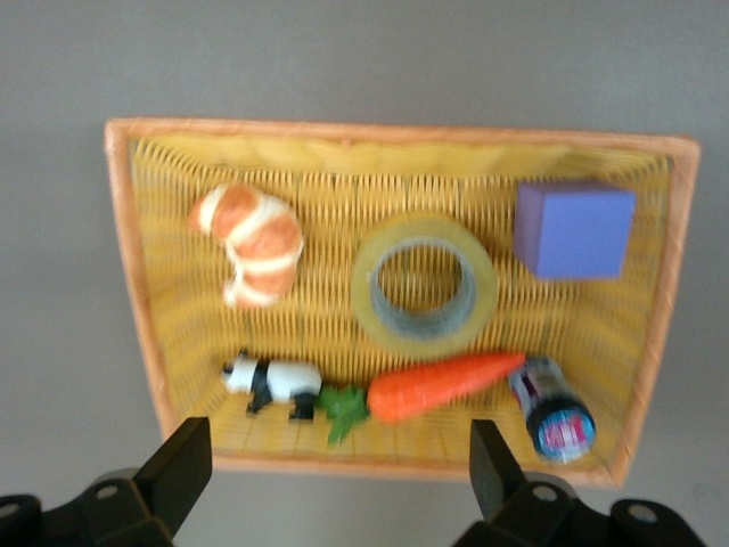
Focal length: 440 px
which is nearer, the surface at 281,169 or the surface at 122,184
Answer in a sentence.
The surface at 122,184 is in front.
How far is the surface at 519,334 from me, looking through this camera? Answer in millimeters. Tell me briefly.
Somewhere near 399 millimeters.
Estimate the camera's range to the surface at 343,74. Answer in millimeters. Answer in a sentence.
The camera is 337 millimeters from the surface at 343,74.
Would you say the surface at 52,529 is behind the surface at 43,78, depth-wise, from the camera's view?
no
